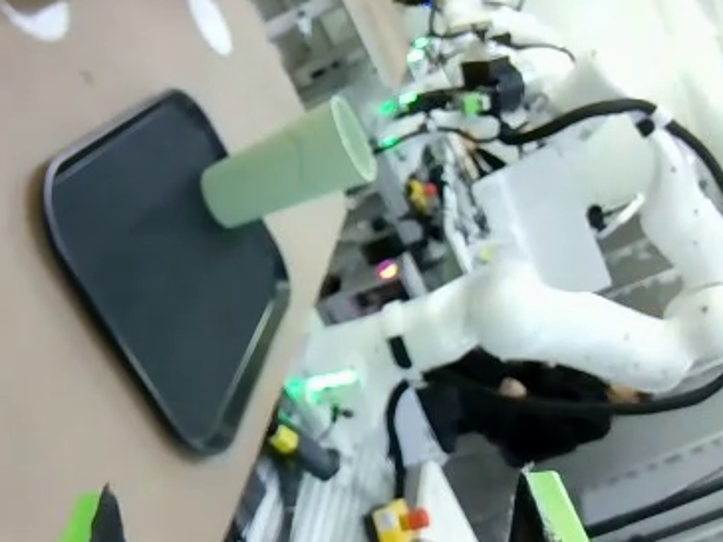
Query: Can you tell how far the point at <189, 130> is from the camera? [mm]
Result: 728
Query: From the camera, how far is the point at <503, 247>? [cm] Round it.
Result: 260
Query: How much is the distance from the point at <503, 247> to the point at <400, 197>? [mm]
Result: 443
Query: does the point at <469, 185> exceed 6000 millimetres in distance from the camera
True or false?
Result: false
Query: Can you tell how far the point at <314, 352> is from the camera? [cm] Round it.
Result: 113
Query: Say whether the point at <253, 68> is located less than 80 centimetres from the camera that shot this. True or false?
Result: false
